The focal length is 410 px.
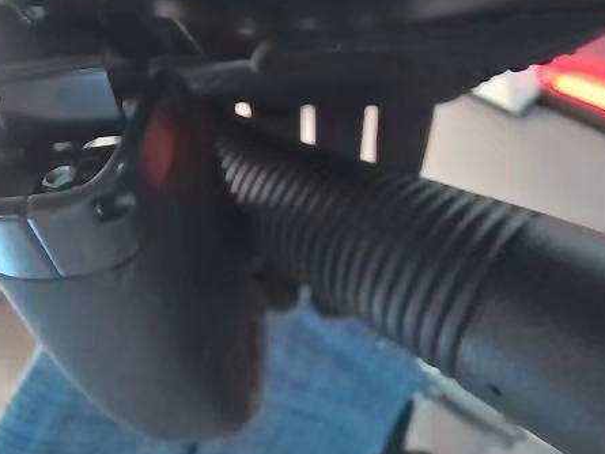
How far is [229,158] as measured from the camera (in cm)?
10.3

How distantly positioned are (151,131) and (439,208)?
56 mm

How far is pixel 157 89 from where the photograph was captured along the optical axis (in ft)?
0.250

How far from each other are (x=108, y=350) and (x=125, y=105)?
0.052m

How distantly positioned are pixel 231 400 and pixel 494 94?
0.966 meters

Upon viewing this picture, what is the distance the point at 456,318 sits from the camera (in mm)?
71

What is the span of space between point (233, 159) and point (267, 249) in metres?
0.024

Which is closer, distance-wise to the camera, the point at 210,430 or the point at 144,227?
the point at 144,227

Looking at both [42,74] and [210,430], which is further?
[210,430]

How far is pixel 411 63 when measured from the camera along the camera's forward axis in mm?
75

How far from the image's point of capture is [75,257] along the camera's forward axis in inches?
2.88

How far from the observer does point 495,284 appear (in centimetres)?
7.0

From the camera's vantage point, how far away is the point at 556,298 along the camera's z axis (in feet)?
0.216

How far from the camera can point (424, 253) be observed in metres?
0.076

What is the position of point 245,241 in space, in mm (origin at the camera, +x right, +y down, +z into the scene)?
(-14, 4, 102)

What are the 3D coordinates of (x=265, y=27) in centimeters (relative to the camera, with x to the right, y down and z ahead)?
(-0.6, -3.2, 6.7)

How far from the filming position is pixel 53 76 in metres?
0.068

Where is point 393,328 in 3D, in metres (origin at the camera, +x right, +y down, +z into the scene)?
(0.017, 0.020, 0.079)

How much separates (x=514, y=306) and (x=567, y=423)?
0.064ft

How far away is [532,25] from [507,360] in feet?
0.176
